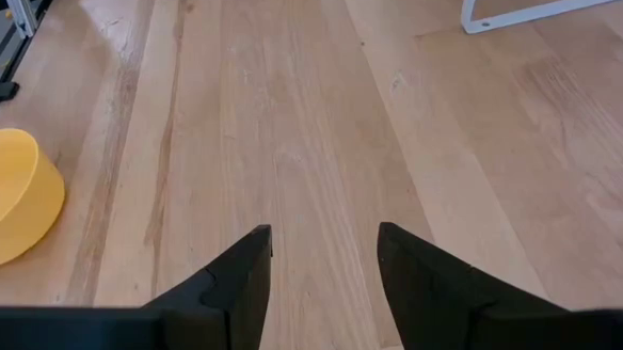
Give the lateral move that would center the gripper on the yellow bowl @ (3, 177). Tell me briefly. Probably 27.4 centimetres left.
